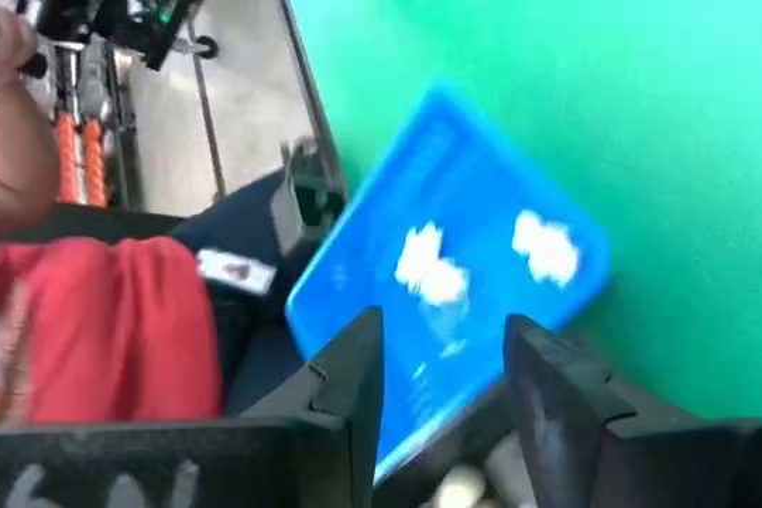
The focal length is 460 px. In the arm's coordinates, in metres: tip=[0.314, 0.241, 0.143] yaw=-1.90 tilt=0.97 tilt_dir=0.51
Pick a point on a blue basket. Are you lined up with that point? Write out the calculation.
Blue basket: pixel (440, 282)
Spot straight below the gripper: (659, 344)
Gap right in the picture ≈ -0.092 m
Gap up in the picture ≈ 0.034 m
Picture right, in the arm's axes = (cos(yaw), sin(yaw)) = (cos(-1.90), sin(-1.90)) = (-0.323, -0.946)
Picture up, in the arm's axes = (-sin(yaw), cos(yaw)) = (0.946, -0.323)
Move = gap right * picture right + gap up * picture up = -0.092 * (-0.323, -0.946) + 0.034 * (0.946, -0.323) = (0.062, 0.076) m
Target = tip + move = (0.314, 0.241) + (0.062, 0.076) = (0.376, 0.317) m
Length of the move = sqrt(0.062^2 + 0.076^2) = 0.098 m
Lined up (within 0.02 m)? 0.098 >= 0.02, so no
